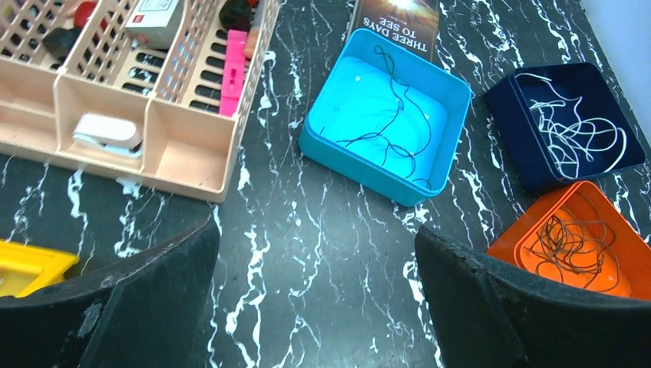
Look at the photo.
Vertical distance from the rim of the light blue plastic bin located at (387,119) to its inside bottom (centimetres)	5 centimeters
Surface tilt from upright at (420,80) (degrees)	3 degrees
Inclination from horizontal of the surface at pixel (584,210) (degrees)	87 degrees
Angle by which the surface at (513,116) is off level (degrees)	89 degrees
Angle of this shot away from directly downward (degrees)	24 degrees
